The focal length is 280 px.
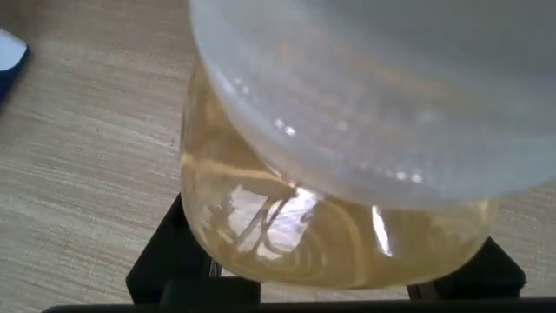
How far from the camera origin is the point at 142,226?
0.20 m

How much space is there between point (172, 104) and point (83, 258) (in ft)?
0.41

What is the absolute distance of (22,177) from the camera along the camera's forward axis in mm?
210

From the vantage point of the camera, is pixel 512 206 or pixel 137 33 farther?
pixel 137 33

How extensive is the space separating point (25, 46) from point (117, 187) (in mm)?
146

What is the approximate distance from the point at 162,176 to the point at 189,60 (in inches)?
3.81

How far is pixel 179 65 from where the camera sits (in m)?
0.23

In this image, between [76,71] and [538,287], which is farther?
[76,71]

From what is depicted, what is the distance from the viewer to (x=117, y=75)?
23.0cm

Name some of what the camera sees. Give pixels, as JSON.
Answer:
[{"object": "bottle", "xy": [347, 200]}]

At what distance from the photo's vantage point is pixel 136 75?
0.23 metres

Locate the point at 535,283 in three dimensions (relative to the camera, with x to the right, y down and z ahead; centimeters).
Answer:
(16.6, 8.2, 18.1)

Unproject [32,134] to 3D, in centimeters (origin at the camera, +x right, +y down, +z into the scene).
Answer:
(-19.0, -1.6, 21.9)

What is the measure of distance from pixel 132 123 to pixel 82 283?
116 millimetres

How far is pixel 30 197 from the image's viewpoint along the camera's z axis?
0.21 m

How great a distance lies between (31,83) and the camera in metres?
0.23

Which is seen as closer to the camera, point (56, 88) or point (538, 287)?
point (538, 287)

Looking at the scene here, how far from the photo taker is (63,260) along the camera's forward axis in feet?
0.63
